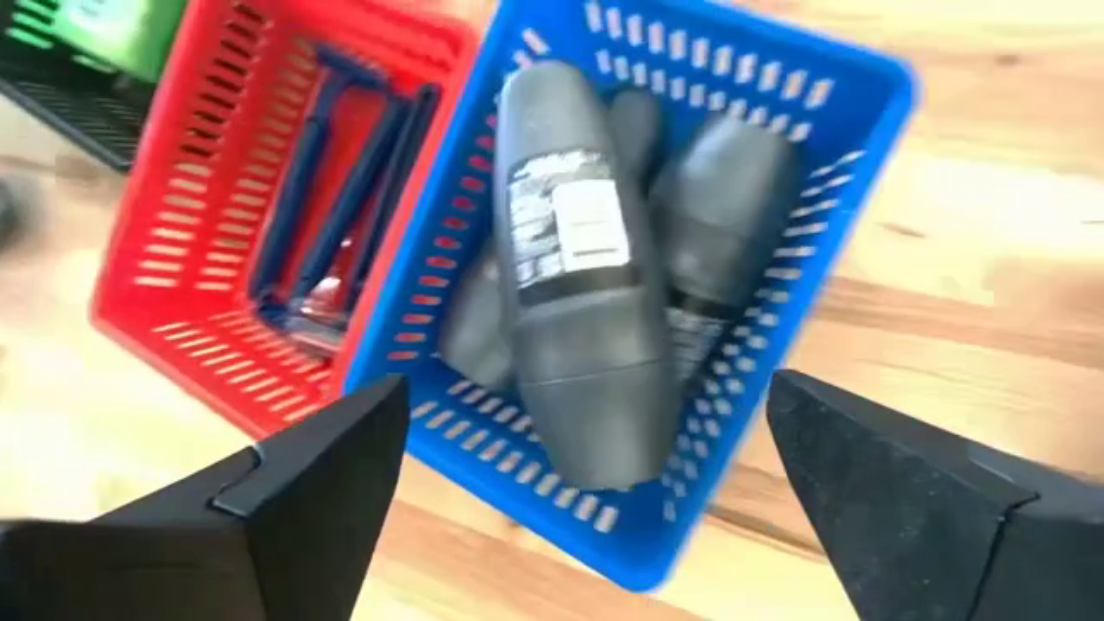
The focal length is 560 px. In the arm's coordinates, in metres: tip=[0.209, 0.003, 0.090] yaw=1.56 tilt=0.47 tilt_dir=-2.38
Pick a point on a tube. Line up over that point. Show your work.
Tube: pixel (577, 278)
Where the gripper would land: (635, 382)
Error right in the image ≈ -0.013 m
Error up in the image ≈ 0.026 m
Image right, in the arm's axes = (cos(yaw), sin(yaw)) = (cos(1.56), sin(1.56)) = (0.011, 1.000)
Image up, in the arm's axes = (-sin(yaw), cos(yaw)) = (-1.000, 0.011)
Move = error right × image right + error up × image up = -0.013 × (0.011, 1.000) + 0.026 × (-1.000, 0.011) = (-0.026, -0.013) m
Goal = tip + move = (0.209, 0.003) + (-0.026, -0.013) = (0.183, -0.010) m
Distance to move = √((-0.026)² + (-0.013)²) = 0.029 m
Lined up before the move (within 0.02 m)? 0.029 ≥ 0.02, so no
